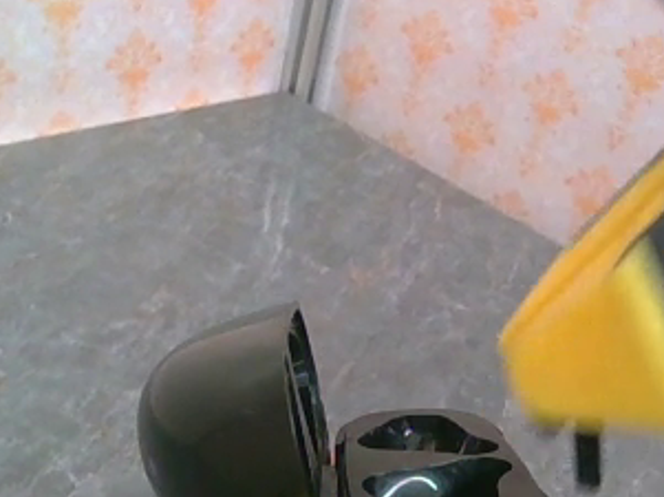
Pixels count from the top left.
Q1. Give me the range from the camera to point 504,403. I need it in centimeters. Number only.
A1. 53.8

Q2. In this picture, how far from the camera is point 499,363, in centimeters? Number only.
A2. 57.5

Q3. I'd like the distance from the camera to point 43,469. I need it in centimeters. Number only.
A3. 42.4

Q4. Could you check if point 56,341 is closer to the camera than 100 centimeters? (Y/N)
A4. Y

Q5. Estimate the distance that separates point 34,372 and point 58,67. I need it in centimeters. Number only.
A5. 32.8

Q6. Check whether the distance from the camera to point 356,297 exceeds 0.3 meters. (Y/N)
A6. Y

